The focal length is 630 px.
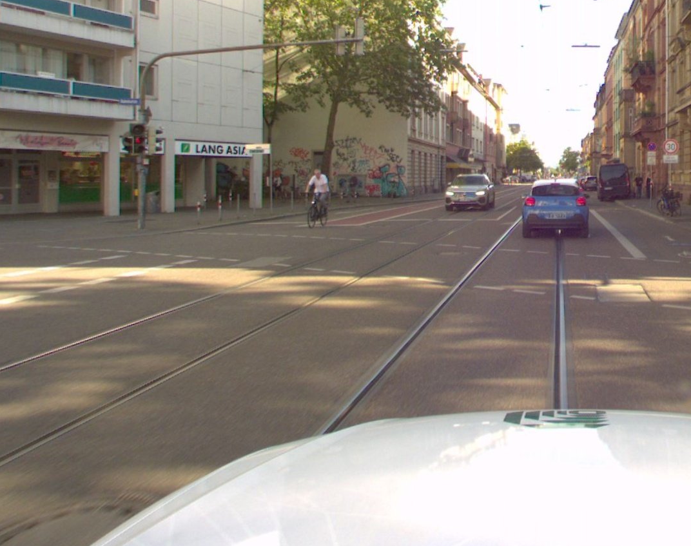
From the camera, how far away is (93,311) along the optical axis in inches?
337

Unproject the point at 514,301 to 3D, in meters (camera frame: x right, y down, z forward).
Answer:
(2.08, 0.39, 7.64)

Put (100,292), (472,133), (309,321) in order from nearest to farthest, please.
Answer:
(309,321) < (100,292) < (472,133)

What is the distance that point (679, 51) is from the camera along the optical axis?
28.4 meters

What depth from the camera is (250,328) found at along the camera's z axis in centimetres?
713

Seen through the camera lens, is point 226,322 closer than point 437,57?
Yes

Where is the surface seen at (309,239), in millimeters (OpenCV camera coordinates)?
(-689, -833, 16519)

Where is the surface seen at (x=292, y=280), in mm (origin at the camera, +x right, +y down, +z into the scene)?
(-643, 75, 10145)

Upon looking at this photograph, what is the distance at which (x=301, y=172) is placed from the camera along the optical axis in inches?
1924

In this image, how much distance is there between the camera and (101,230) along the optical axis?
870 inches

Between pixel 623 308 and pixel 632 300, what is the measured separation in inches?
14.8

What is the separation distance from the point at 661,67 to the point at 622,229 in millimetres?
25264

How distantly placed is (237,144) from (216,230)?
39.4 ft

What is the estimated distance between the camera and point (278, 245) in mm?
15419

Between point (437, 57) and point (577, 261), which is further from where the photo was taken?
point (437, 57)

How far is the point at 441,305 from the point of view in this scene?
7722 mm

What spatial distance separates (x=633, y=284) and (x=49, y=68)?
24.8m

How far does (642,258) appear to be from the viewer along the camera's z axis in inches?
428

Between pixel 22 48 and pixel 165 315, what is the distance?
21.9 metres

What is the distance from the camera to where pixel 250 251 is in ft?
47.3

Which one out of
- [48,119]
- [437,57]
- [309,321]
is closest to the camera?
[309,321]

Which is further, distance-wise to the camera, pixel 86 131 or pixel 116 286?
pixel 86 131

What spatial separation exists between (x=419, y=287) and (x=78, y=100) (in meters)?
20.6
